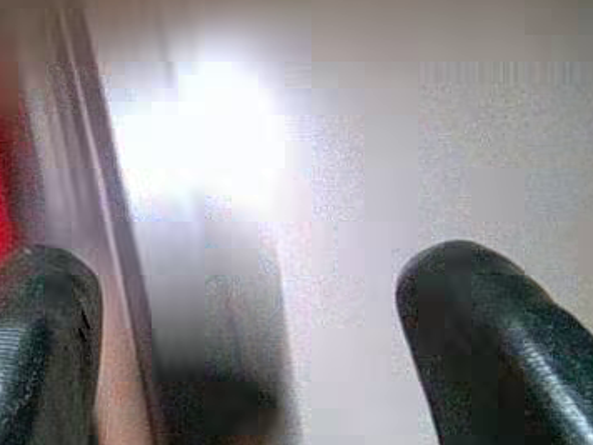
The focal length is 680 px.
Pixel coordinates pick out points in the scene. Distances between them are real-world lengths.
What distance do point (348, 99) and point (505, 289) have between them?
0.867m

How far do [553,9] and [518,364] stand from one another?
3.288ft

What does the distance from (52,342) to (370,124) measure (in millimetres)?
869

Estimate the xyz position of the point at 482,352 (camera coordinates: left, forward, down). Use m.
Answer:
(-0.021, 0.078, 0.015)

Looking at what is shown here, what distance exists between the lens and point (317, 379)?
0.772 meters

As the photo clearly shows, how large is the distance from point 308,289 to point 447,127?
28.3 cm

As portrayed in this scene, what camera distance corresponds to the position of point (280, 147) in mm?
906

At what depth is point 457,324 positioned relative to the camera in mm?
85

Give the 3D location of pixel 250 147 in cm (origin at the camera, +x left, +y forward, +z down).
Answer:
(6.2, 90.8, -10.0)

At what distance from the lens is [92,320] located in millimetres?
93

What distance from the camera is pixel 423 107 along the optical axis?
921 millimetres

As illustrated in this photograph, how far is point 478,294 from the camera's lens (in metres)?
0.084

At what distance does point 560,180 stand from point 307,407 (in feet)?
1.384

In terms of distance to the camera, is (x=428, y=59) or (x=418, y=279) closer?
(x=418, y=279)

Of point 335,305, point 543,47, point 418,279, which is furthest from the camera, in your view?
point 543,47

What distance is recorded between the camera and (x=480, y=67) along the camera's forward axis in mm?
943

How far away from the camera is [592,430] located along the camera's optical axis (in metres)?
0.063

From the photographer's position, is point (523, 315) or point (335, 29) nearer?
point (523, 315)

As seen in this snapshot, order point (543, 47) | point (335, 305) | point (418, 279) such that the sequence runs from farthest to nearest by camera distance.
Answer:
point (543, 47)
point (335, 305)
point (418, 279)

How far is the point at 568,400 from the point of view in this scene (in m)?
0.066

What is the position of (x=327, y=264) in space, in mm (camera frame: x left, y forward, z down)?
(-36, 835, 51)

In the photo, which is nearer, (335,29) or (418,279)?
(418,279)

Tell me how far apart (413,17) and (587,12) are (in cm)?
22.4
